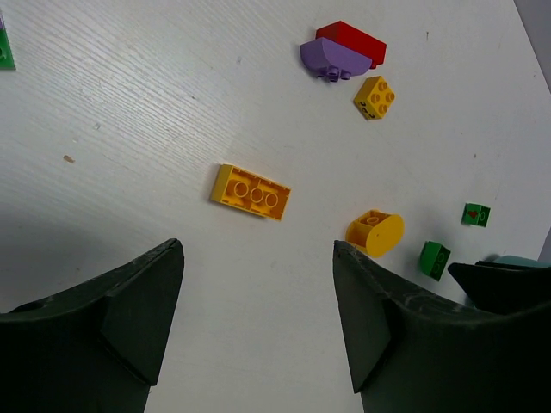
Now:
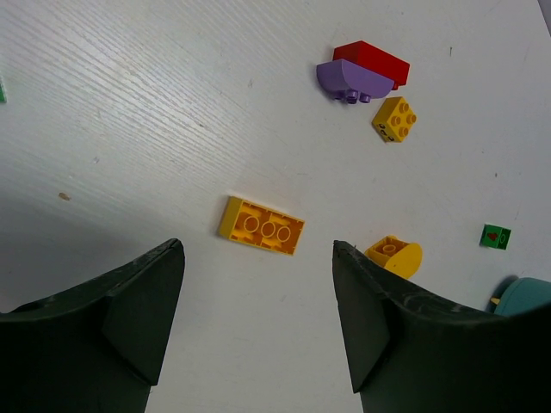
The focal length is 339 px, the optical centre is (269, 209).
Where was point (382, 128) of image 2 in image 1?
[363, 106]
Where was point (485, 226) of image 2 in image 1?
[466, 205]
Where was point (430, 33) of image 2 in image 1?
[407, 19]
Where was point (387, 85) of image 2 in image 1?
[366, 63]
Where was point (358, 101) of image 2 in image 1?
[339, 79]
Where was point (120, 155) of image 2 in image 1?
[119, 122]
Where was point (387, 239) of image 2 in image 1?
[371, 212]
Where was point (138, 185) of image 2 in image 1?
[136, 151]
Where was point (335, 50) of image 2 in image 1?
[317, 31]
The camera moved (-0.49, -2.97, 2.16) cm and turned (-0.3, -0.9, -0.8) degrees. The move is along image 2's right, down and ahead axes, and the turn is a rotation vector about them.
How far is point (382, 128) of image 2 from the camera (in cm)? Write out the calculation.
In image 1: (363, 106)
Lens distortion: small
Without the rotation = (363, 106) rotated by (0.3, 0.9, 0.8) degrees = (370, 105)
Disparity in y = 105 - 128 = -23 px
Pixels from centre = 105 - 209 = -104 px
Depth = (focal length * move down - pixels from centre * move ahead) / disparity = (339 * (-2.97) - (-104) * 2.16) / (-23) = (-1006.83 - (-224.64)) / (-23) = -782.19 / (-23) = 34.0 cm
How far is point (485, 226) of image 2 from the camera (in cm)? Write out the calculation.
In image 1: (466, 205)
Lens distortion: small
Without the rotation = (466, 205) rotated by (0.3, 0.9, 0.8) degrees = (473, 206)
Disparity in y = 206 - 226 = -20 px
Pixels from centre = 206 - 209 = -3 px
Depth = (focal length * move down - pixels from centre * move ahead) / disparity = (339 * (-2.97) - (-3) * 2.16) / (-20) = (-1006.83 - (-6.48)) / (-20) = -1000.35 / (-20) = 50.0 cm
